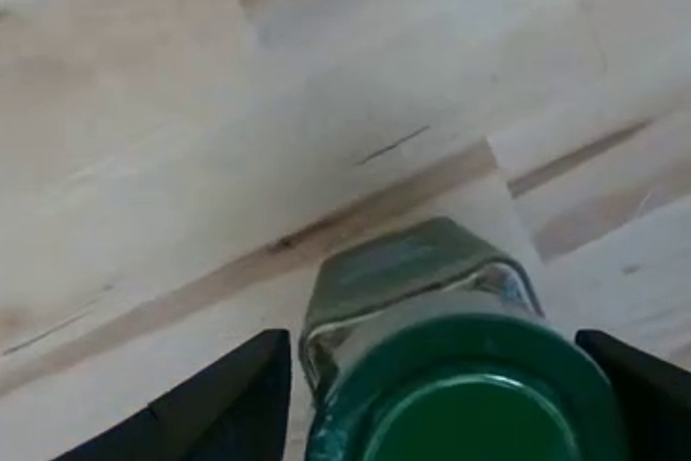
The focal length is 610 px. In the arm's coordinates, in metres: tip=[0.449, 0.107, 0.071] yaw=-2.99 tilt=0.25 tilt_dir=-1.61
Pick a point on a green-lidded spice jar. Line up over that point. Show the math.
Green-lidded spice jar: at (465, 446)
Going straight down, the gripper lands at: (437, 355)
Gap right in the image ≈ 0.000 m
Gap up in the image ≈ -0.004 m
Image right, in the arm's axes = (cos(yaw), sin(yaw)) = (cos(-2.99), sin(-2.99)) = (-0.989, -0.151)
Image up, in the arm's axes = (-sin(yaw), cos(yaw)) = (0.151, -0.989)
Move = gap right · image right + gap up · image up = 0.000 · (-0.989, -0.151) + (-0.004) · (0.151, -0.989) = (-0.001, 0.004) m
New position = tip + move = (0.449, 0.107) + (-0.001, 0.004) = (0.448, 0.111) m
Distance to move = √((-0.001)² + 0.004²) = 0.004 m
Lined up to begin with (within 0.02 m)? 0.004 < 0.02, so yes
